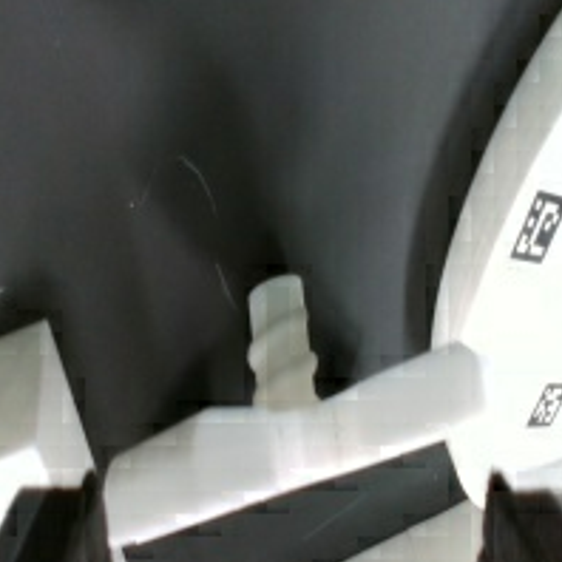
ok so the point at (x=472, y=237) and the point at (x=149, y=174), which one is further away from the camera in this shot
=> the point at (x=472, y=237)
Does the point at (x=302, y=66) fall at a range of less than 0.096 m from the camera?
=> no
Which of the point at (x=512, y=1) and the point at (x=251, y=26) is at the front, depth-wise?
=> the point at (x=251, y=26)
If I'm looking through this camera, how far away is the point at (x=46, y=123)? Roughly is fine.
=> ~0.13 m
How far is the point at (x=259, y=461) from me, looking through this camera? Roughly is fine.
=> ~0.12 m
